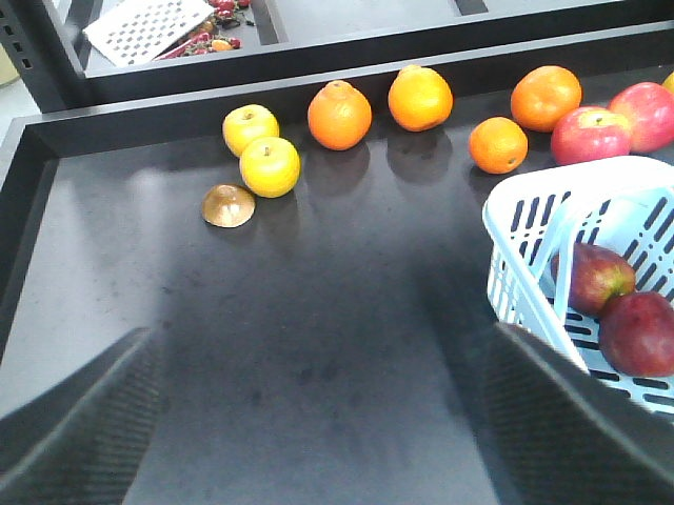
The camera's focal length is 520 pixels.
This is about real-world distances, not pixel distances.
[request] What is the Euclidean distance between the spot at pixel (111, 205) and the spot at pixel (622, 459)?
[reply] approx. 29.1in
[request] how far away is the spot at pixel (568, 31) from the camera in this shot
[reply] approx. 35.6in
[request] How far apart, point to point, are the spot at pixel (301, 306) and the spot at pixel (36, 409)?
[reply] approx. 20.3in
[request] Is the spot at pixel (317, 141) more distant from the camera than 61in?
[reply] no
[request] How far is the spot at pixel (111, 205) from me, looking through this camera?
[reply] approx. 28.6in
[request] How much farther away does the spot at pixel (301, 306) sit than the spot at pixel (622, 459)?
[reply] approx. 20.6in
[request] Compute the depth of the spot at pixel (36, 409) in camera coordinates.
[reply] approx. 3.3in
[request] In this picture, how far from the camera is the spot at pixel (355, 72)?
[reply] approx. 31.1in
